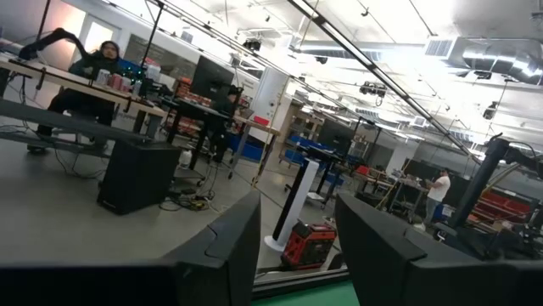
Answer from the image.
- which one is more distant pixel <20, 230> or pixel <125, 276>
Reply in plain English.
- pixel <20, 230>
- Range to pixel <497, 99>, in metres? Reply in plain English.
- Looks like 3.81 m.
- What distance separates pixel <331, 194> from pixel <328, 52>, in metres? Reply in plain English.
- I get 2.13 m.
